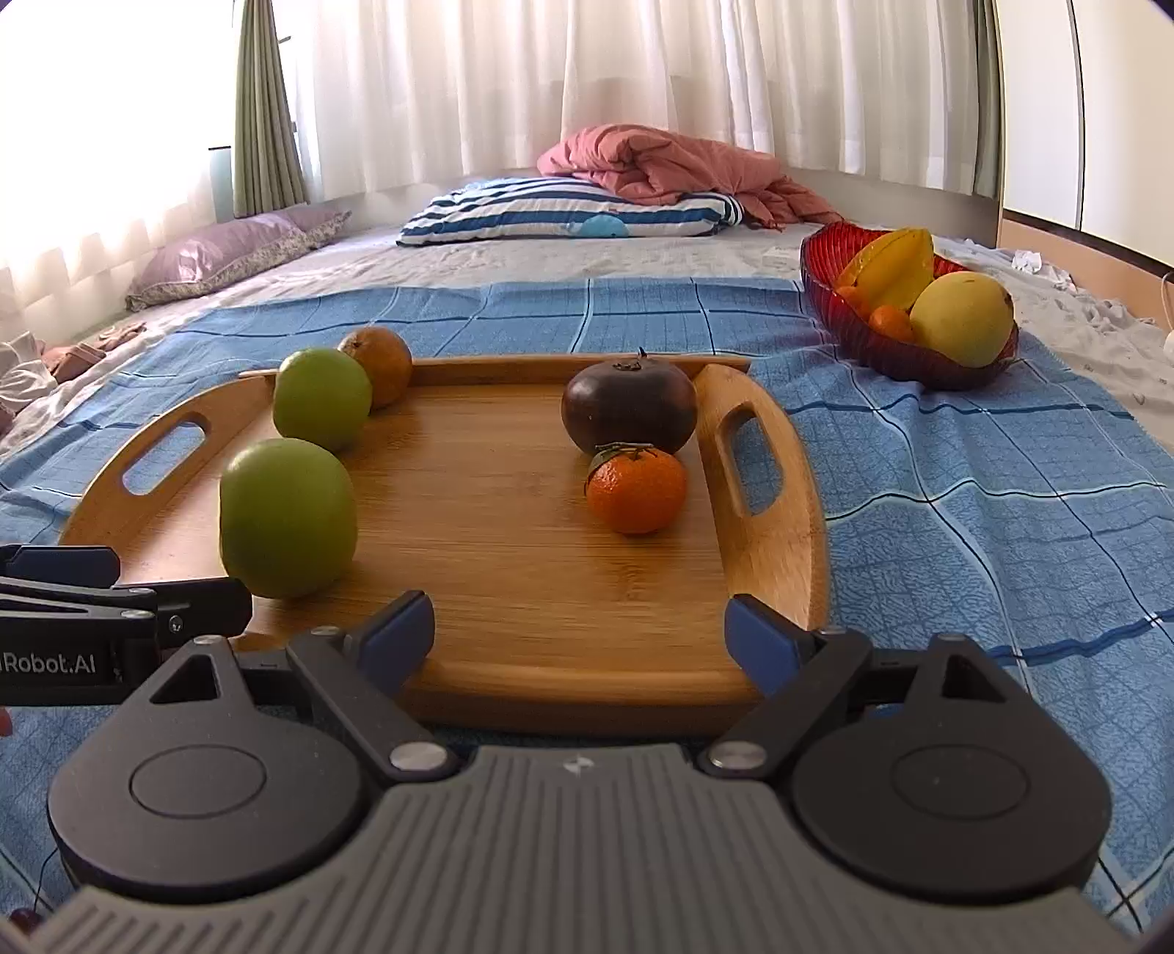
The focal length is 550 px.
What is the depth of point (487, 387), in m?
0.353
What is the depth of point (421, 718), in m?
0.149
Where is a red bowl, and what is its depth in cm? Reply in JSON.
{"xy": [833, 246], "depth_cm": 45.4}
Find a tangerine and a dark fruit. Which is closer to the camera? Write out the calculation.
Tangerine: pixel (633, 488), depth: about 21.0 cm
Dark fruit: pixel (642, 398), depth: about 24.1 cm
Comparison: 21.0 < 24.1
Answer: tangerine
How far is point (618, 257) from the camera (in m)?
0.811
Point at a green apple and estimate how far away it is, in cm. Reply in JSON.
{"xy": [287, 494], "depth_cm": 17.7}
